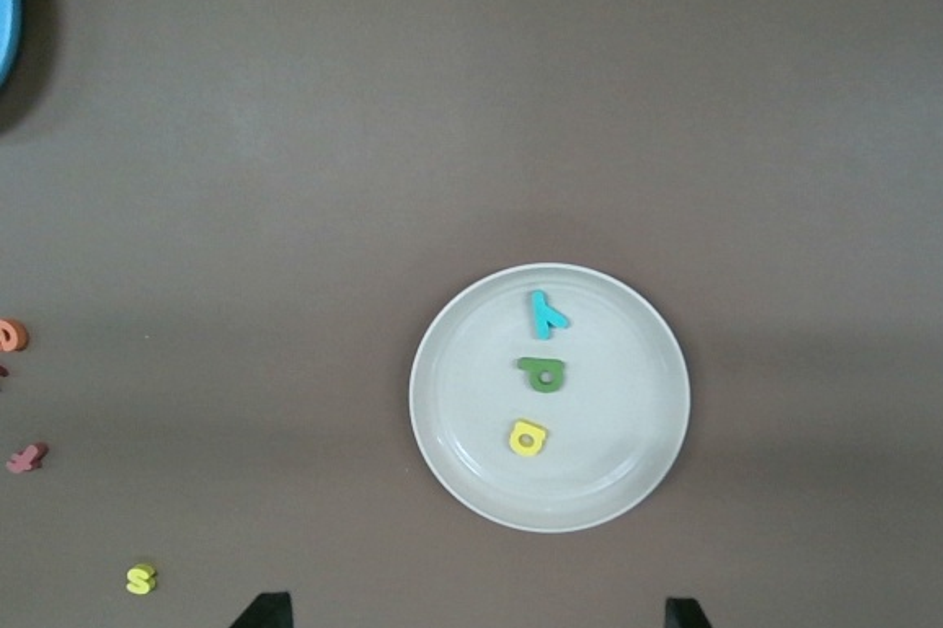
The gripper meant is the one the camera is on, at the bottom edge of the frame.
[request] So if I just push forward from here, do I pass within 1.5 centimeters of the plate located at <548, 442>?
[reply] No
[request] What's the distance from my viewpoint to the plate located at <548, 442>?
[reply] About 47.6 centimeters
